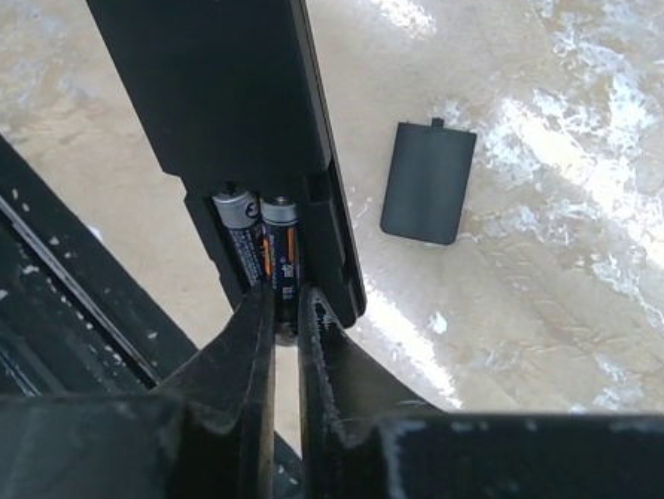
Query: Estimate the camera's range to pixel (390, 323). (in cm)
Result: approx. 30.6 centimetres
Query: what is distance between pixel (423, 118) and pixel (273, 246)
(in cm)
Result: approx. 18.1 centimetres
Query: Which is closer: pixel (642, 32), pixel (158, 60)?
Result: pixel (158, 60)
Query: Depth to pixel (255, 164), please. (in cm)
Result: approx. 11.7 centimetres
Query: is pixel (273, 246) further away than 20 centimetres from cam
Result: no
Query: Give me the range from the camera to pixel (8, 231). (in cm)
Result: approx. 34.9 centimetres
Query: From where this photo was taken, how far away is pixel (423, 118) in cm?
Result: approx. 29.1 centimetres
